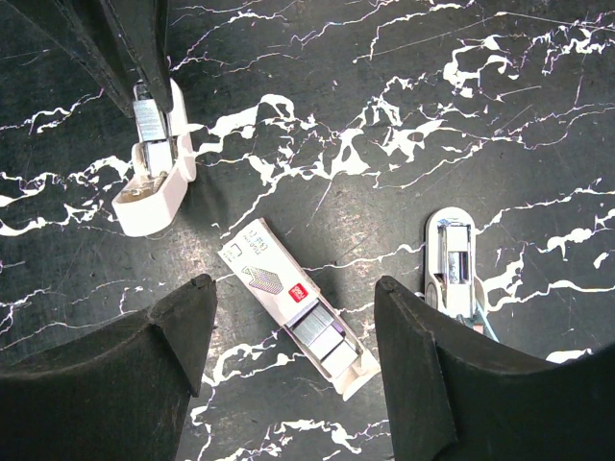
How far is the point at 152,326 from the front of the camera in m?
0.096

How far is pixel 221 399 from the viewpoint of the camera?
24.3 centimetres

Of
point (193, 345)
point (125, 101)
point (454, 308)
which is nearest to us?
point (193, 345)

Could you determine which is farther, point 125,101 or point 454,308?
point 454,308

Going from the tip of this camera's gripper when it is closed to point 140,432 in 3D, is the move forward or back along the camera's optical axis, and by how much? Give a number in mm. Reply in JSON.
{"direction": "back", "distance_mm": 65}

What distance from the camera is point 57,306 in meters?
0.244

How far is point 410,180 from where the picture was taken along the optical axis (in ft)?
0.813

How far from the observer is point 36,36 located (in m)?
0.248

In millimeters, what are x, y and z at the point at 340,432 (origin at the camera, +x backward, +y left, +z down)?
(-244, -20, 119)

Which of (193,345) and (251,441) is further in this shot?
(251,441)

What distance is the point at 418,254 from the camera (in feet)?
0.810

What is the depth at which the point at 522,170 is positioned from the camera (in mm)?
249

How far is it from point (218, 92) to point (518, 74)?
0.181 metres

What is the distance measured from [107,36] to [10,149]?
4.30 inches

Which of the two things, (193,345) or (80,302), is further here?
(80,302)

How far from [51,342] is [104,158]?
112 mm

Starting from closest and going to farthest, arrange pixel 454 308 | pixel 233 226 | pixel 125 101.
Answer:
1. pixel 125 101
2. pixel 454 308
3. pixel 233 226

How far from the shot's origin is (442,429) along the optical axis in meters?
0.072

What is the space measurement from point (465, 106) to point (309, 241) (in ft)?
0.408

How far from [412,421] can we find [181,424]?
0.198ft

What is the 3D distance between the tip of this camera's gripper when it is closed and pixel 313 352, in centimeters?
10.1

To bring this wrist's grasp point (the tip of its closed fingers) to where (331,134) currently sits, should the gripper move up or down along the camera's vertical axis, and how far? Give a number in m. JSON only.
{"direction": "up", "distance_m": 0.076}

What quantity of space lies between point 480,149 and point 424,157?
0.115ft

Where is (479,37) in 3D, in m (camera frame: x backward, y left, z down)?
(-0.250, -0.105, -0.117)

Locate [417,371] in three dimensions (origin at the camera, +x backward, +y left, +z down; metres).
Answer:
(-0.088, -0.023, 0.030)

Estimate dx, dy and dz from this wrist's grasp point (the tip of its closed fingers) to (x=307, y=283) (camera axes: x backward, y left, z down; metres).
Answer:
(-0.078, -0.006, 0.010)

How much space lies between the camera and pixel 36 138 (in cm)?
24.6
